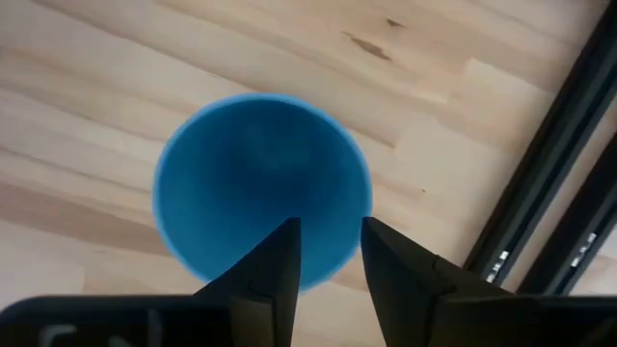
[request] How far is the light-blue cup located at (262, 164) displaced sideways from the gripper fingers (metres)?
[reply] 0.040m left
[request] You're trying to reach the black frame bar located at (585, 94). Move left or right?
[reply] right
[request] Tell me the distance from the viewpoint to the black frame bar located at (585, 94). Measure in metres.
[reply] approximately 0.211m
[request] How far forward, along the gripper's axis, is the light-blue cup located at (262, 164) from the tips of the jaws (metres)?
[reply] approximately 0.100m
[request] From the hand camera, give the black frame bar located at (585, 94)'s vertical offset from the gripper centerline. Measure in metres.
[reply] 0.033m up
